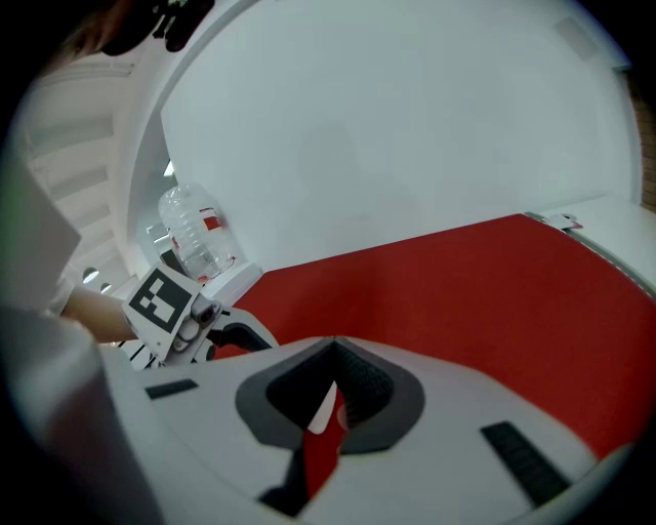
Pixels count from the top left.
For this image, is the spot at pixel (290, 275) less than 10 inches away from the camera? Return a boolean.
false
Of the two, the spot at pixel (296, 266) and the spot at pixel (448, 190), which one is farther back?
the spot at pixel (296, 266)
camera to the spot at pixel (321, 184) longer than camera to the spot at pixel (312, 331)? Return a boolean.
true
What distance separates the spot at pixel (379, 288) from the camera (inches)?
approximately 13.8 inches
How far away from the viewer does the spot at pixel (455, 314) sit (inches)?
approximately 8.3 inches
